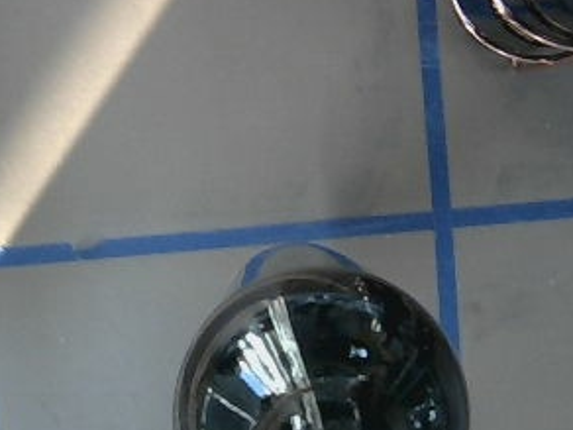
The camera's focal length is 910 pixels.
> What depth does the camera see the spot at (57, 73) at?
Roughly 0.457 m.
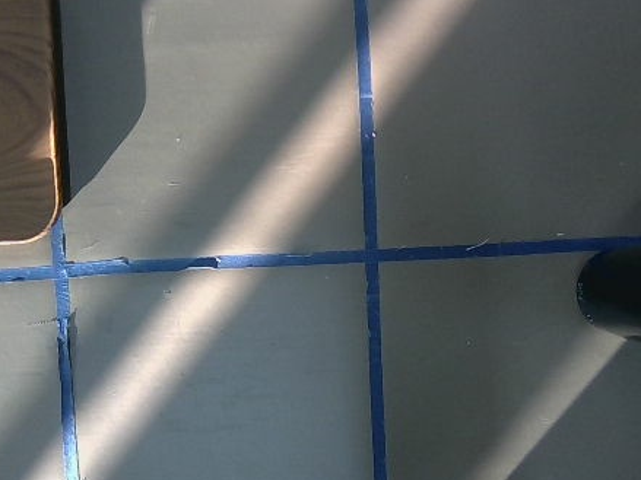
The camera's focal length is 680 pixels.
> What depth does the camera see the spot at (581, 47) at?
Roughly 0.523 m.
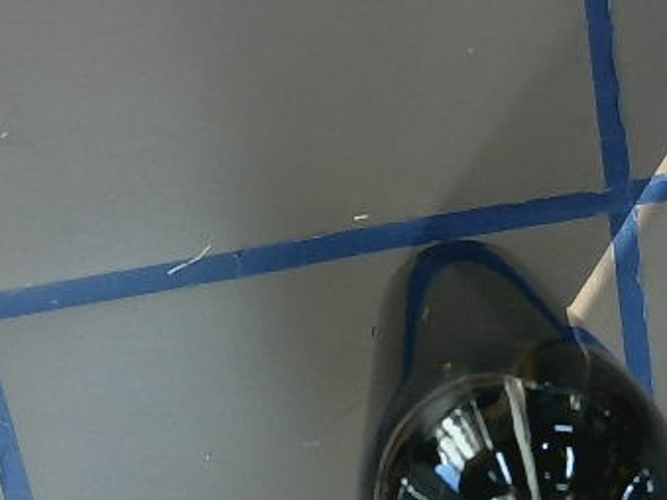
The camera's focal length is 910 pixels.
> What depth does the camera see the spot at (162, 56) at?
Roughly 0.329 m.
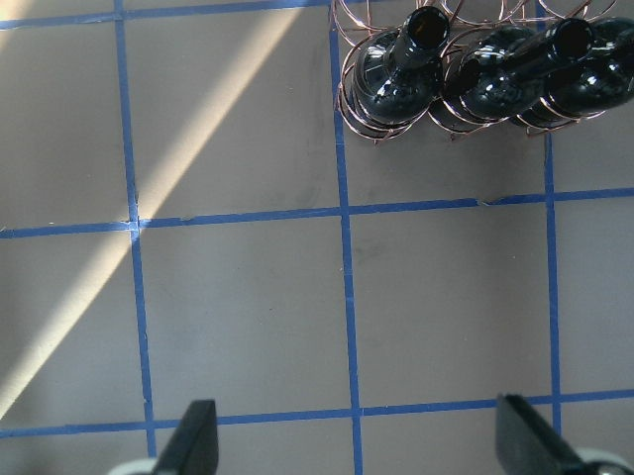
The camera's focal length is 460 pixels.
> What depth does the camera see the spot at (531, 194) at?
Roughly 0.528 m.
